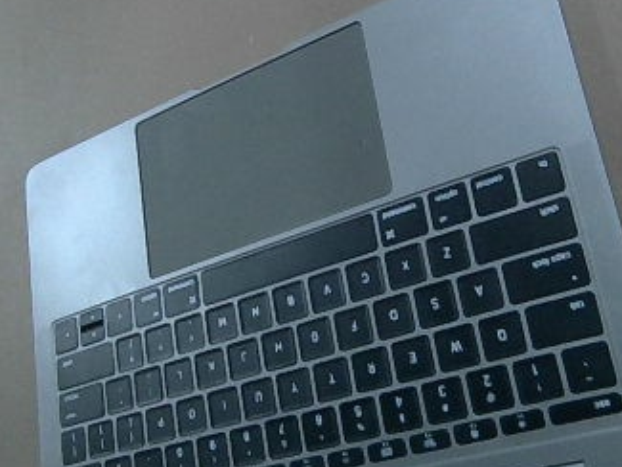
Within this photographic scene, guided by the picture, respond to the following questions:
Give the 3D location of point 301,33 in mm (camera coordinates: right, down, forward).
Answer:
(-5, -96, 425)

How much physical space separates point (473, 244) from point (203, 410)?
14.7cm

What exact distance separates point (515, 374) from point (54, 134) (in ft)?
1.004

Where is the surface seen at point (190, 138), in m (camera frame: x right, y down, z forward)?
(-0.060, -0.047, 0.439)

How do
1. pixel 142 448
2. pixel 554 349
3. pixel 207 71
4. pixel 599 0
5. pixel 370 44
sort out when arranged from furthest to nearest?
1. pixel 207 71
2. pixel 142 448
3. pixel 370 44
4. pixel 599 0
5. pixel 554 349

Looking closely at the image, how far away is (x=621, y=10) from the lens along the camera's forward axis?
343 mm

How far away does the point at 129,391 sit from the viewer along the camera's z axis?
0.429 m

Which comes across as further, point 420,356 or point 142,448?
point 142,448

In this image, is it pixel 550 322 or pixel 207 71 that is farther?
pixel 207 71

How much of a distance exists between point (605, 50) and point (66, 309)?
29.4cm

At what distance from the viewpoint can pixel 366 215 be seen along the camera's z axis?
1.233 ft

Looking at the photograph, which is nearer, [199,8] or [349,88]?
[349,88]

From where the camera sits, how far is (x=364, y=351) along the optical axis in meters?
0.364

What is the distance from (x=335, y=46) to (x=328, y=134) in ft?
0.137

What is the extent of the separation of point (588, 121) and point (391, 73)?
91 mm

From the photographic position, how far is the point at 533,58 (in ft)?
1.148

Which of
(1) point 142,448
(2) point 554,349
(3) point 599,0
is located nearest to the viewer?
(2) point 554,349

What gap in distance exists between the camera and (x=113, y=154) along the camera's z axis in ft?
1.532

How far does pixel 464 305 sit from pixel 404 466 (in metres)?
0.067

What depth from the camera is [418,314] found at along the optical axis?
13.97 inches

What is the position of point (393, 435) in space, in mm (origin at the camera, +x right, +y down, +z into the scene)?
(33, 80, 351)

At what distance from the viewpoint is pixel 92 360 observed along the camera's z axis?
0.446 metres

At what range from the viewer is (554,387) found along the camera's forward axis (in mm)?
320
